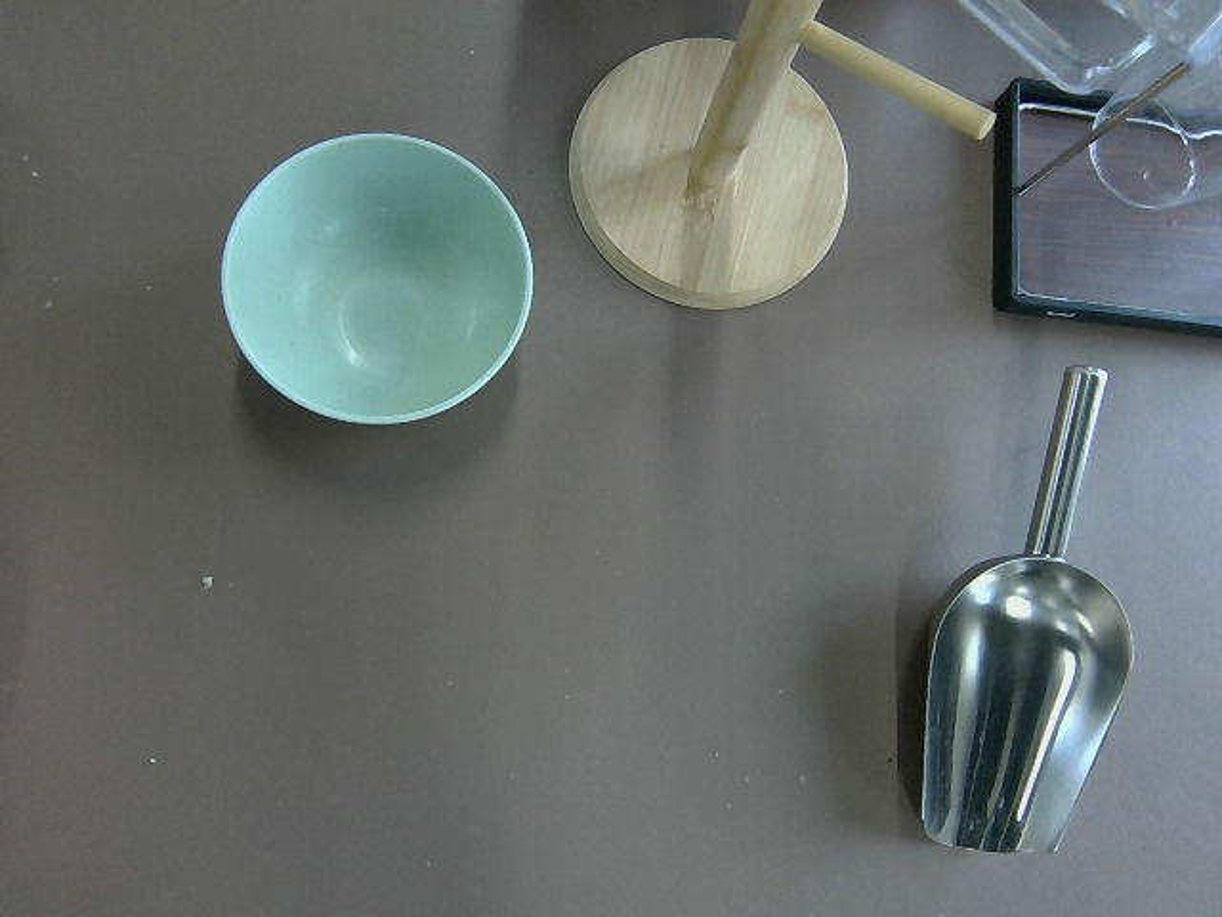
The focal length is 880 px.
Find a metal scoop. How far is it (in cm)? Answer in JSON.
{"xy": [1033, 640], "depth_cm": 42.8}
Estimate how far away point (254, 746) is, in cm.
40.6
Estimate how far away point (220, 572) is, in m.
0.416
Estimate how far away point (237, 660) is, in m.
0.411
